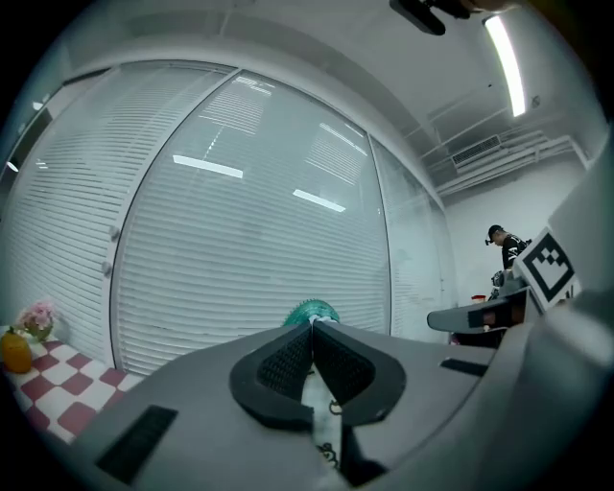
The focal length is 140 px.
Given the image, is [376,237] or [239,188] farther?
[376,237]

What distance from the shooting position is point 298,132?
0.616 metres

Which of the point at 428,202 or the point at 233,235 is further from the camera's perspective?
the point at 428,202

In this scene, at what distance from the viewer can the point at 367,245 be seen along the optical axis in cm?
66.6

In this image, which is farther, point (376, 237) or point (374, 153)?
point (374, 153)

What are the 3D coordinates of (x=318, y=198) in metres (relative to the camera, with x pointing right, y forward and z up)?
(0.040, 0.582, 0.200)

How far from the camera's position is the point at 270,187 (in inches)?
19.27

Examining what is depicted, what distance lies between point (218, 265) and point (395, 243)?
34.71 inches

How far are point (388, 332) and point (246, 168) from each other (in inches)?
37.95

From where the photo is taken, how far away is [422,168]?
1734 mm

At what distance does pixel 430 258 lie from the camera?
1.086 metres

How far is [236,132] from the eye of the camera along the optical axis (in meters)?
0.458

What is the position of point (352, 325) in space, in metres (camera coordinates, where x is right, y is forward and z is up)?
(0.182, 0.540, -0.323)

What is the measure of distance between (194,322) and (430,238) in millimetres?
1773

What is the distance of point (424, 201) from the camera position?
1.370 meters

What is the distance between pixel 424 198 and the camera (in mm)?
1411

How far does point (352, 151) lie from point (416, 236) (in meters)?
0.808

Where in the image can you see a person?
(507, 248)
